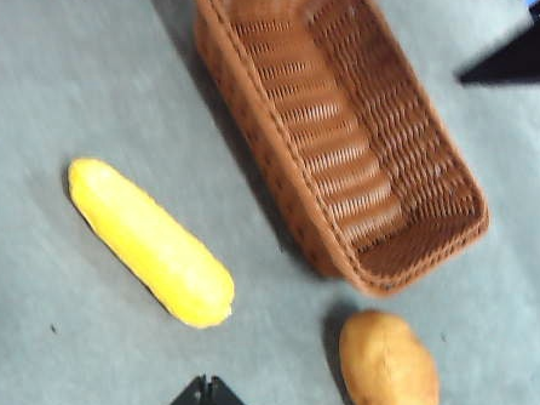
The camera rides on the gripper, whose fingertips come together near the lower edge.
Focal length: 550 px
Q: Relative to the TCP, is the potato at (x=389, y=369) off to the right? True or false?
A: true
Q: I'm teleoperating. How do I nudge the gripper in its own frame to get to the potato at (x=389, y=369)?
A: right by 5.0 inches, down by 4.6 inches and forward by 8.7 inches
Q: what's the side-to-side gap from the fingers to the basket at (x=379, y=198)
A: right by 6.3 inches
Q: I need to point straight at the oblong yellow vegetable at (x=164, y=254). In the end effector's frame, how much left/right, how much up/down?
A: left by 1.0 inches and down by 1.1 inches
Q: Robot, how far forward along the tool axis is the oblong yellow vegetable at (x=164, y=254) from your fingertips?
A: 8.1 inches
